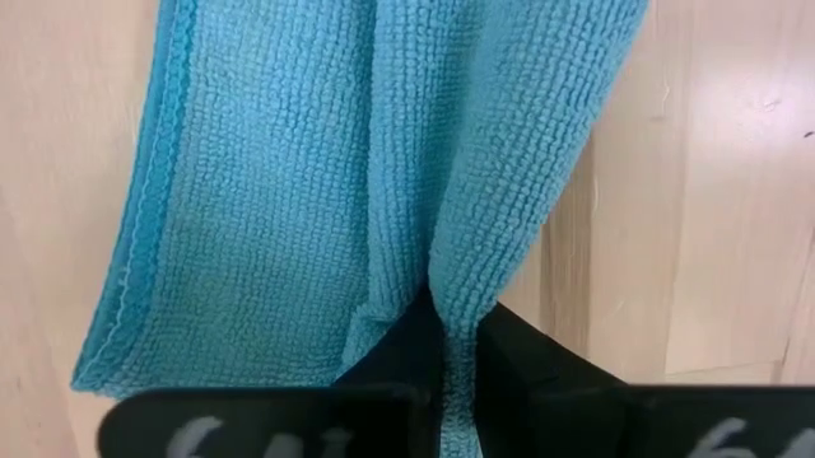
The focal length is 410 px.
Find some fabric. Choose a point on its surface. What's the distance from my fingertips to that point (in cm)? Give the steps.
Where the fingertips would meet: pixel (449, 305), depth ≈ 11.0 cm
Fabric: pixel (382, 178), depth ≈ 9.7 cm
Forward = object depth − fingertip depth = 9.7 − 11.0 = -1.3 cm
Right of the fingertips ≈ -1.7 cm
Down from the fingertips ≈ -3.2 cm
Straight-line distance = √(forward² + right² + down²) = √((-1.3)² + (-1.7)² + (-3.2)²) = 3.8 cm
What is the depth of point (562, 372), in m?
0.062
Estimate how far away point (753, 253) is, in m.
0.126
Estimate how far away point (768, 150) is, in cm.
11.8
